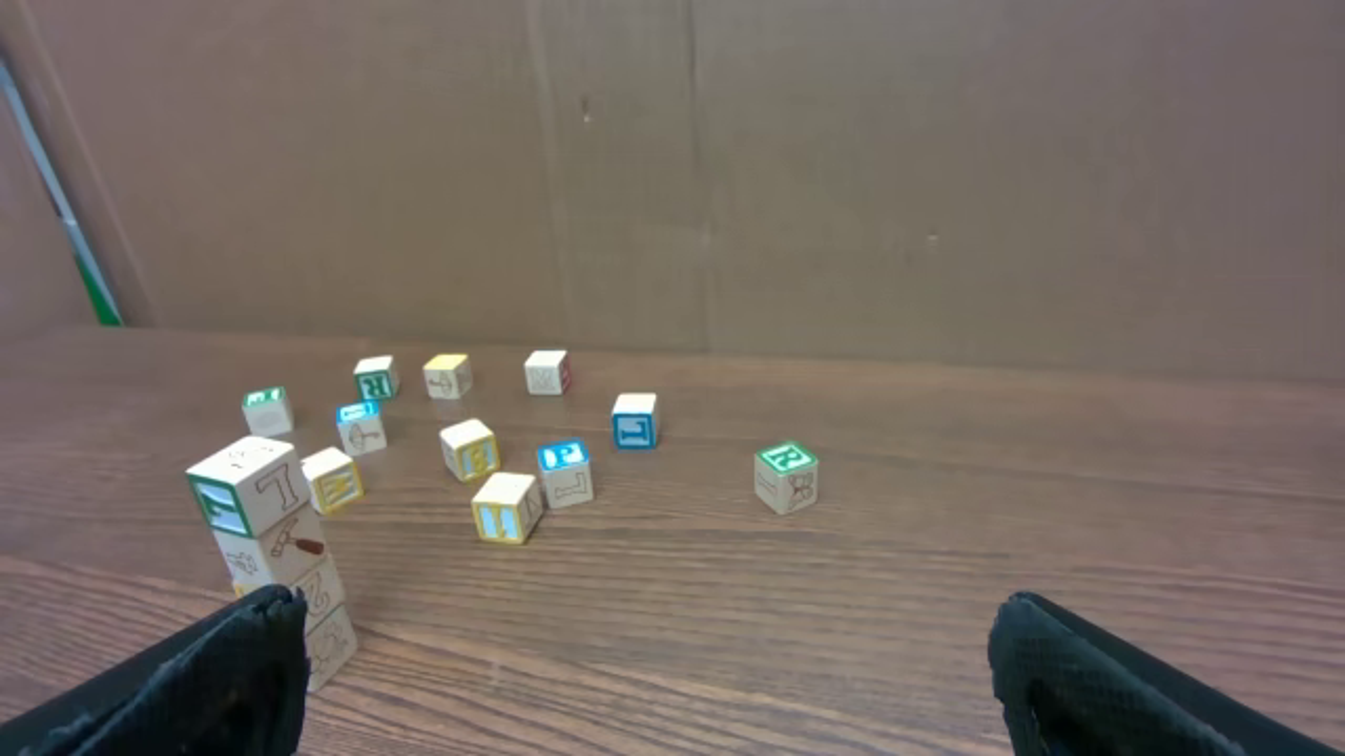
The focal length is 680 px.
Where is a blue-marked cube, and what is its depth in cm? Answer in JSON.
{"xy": [637, 406], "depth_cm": 49.3}
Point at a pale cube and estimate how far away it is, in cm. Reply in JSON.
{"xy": [507, 502], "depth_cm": 39.6}
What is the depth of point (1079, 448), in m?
0.46
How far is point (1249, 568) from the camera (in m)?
0.35
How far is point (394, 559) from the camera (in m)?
0.41
